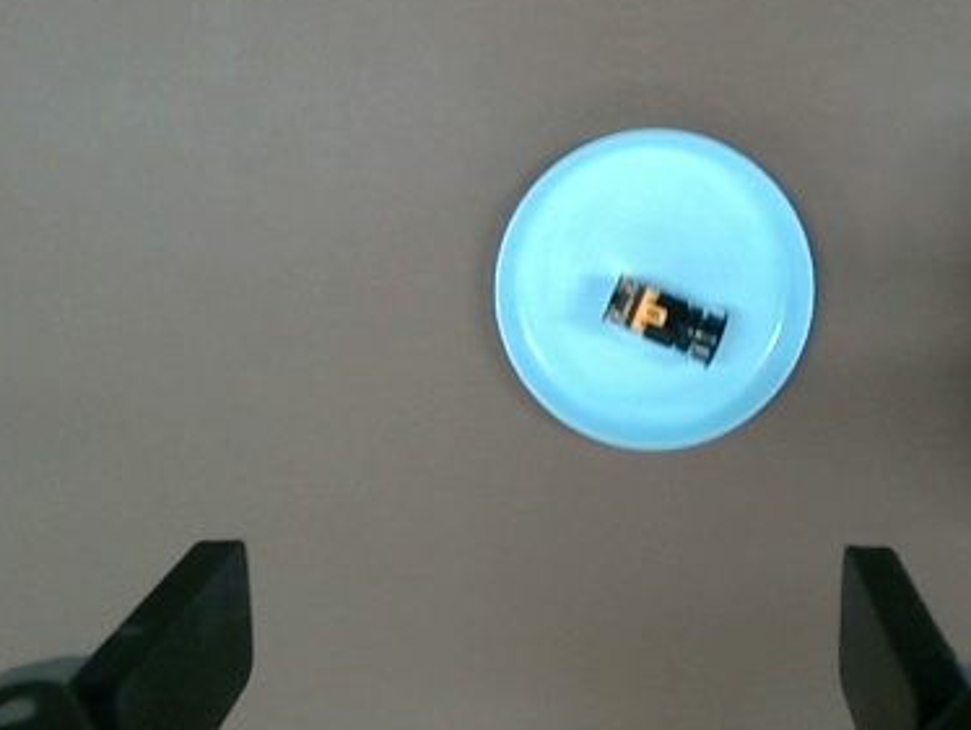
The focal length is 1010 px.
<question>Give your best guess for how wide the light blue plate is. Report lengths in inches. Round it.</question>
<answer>7 inches</answer>
